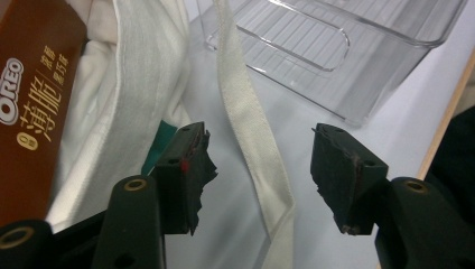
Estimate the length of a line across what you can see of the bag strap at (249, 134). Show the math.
Physical size ~ 2.4 cm
Opposite edges: (235, 138), (272, 130)
Size in the image = sqrt((272 - 235)**2 + (138 - 130)**2) = 38 px
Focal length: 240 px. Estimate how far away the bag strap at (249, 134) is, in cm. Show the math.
Depth = focal length * physical size / size in the image = 240 * 2.4 / 38 = 15.2 cm
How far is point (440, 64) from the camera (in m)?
0.198
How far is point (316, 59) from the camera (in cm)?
20.7
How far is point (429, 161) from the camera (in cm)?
16.2
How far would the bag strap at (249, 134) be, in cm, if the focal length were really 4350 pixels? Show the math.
Depth = focal length * physical size / size in the image = 4350 * 2.4 / 38 = 274.7 cm
